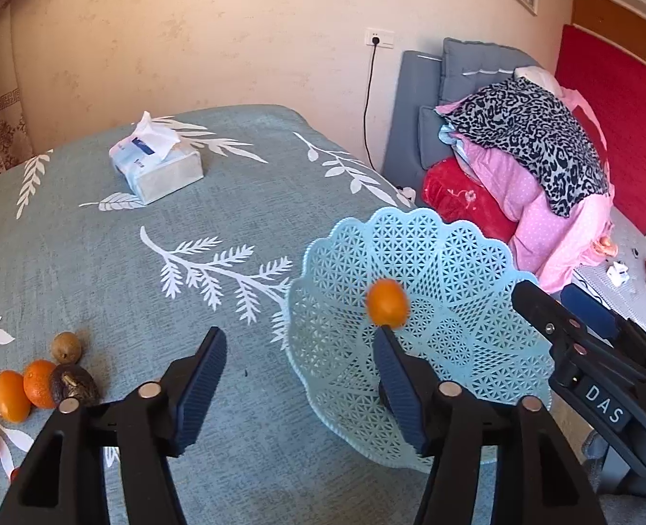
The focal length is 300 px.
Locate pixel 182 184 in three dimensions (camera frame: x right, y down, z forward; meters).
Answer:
(-0.175, -0.098, 0.333)

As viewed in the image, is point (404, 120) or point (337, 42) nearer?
point (337, 42)

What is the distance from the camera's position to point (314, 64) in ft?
3.47

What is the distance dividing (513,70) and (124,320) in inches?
85.34

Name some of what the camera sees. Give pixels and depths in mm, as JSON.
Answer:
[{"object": "tissue pack", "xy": [156, 169], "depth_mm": 292}, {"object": "small orange fruit", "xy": [387, 302], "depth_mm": 222}, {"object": "teal leaf-print tablecloth", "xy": [135, 299], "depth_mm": 222}, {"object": "light-blue lattice basket", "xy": [471, 275], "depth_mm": 252}]

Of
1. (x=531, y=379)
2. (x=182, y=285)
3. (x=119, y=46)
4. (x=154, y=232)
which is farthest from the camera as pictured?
(x=119, y=46)

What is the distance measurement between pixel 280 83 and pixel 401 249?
3.591 feet

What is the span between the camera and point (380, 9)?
0.98 m

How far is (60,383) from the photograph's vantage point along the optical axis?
128 mm

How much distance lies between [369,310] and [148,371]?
0.588 feet

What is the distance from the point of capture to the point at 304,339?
0.18 meters

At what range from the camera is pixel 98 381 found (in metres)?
0.17

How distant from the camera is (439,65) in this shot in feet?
3.95

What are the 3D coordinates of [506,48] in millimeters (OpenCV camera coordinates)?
(1191, -1313, 1224)

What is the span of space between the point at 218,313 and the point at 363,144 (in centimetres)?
146.8

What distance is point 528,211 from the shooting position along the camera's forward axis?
3.109 ft

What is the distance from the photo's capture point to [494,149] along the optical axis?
1.07m

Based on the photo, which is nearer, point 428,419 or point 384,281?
point 428,419
